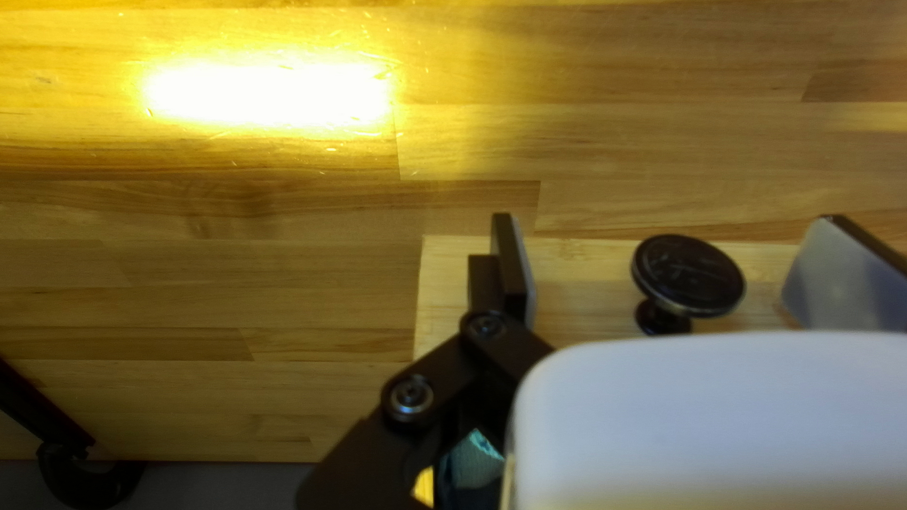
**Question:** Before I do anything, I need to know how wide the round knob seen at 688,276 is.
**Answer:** About 1.1 inches across.

